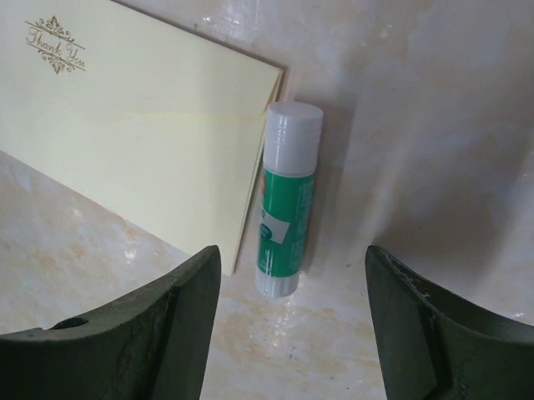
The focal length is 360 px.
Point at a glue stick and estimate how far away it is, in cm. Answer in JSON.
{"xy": [294, 122], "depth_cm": 12.5}
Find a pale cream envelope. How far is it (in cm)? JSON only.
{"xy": [112, 99], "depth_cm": 16.9}
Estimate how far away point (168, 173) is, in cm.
17.7
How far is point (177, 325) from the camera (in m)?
0.094
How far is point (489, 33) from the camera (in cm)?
10.5
